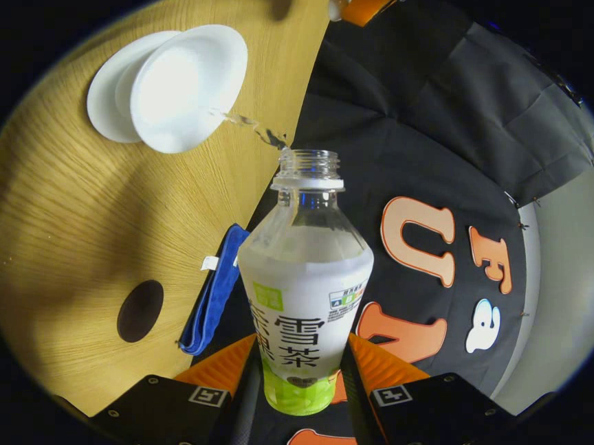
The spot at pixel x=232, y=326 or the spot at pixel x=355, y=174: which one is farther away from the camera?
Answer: the spot at pixel x=355, y=174
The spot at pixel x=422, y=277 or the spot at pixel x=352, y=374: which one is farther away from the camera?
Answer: the spot at pixel x=422, y=277
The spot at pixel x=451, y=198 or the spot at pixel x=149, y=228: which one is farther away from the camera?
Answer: the spot at pixel x=451, y=198
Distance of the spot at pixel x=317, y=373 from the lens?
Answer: approx. 9.6cm
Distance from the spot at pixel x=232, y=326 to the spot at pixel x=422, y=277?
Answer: approx. 54.6cm
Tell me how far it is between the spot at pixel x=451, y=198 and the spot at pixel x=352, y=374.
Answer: approx. 86.9cm
